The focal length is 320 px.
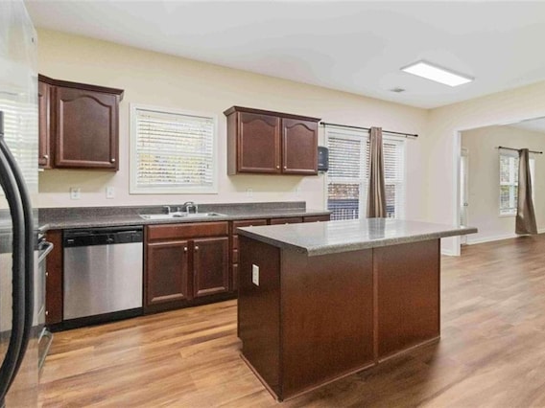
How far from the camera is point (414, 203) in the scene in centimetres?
591

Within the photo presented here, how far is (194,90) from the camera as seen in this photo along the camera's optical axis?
3823mm

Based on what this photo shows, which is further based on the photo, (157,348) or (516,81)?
(516,81)

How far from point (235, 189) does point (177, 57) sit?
1.69 metres

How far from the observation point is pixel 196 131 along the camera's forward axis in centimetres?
386

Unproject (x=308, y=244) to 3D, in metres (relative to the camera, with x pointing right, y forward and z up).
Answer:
(0.19, 1.69, -0.22)

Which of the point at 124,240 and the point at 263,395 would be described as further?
the point at 124,240

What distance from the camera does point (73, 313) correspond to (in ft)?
8.76

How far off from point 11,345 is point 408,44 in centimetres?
394

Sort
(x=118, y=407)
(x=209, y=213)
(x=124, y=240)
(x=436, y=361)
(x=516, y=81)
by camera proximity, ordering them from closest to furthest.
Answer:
(x=118, y=407) → (x=436, y=361) → (x=124, y=240) → (x=209, y=213) → (x=516, y=81)

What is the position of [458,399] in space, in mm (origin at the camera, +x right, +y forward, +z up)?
(1051, 1825, -1112)

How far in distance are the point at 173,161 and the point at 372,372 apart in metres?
2.92

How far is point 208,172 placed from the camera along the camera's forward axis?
3.93m

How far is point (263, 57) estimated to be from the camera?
3.74 meters

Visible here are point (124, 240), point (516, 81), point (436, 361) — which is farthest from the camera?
point (516, 81)

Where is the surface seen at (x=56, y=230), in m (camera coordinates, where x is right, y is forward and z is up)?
(-1.77, 2.58, -0.22)

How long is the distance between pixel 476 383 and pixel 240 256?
1.69m

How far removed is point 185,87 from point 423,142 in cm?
452

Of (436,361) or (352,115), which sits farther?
(352,115)

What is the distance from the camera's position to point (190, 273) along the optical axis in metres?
3.17

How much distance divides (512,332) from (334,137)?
129 inches

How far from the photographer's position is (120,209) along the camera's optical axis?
339cm

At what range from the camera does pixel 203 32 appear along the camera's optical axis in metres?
3.16
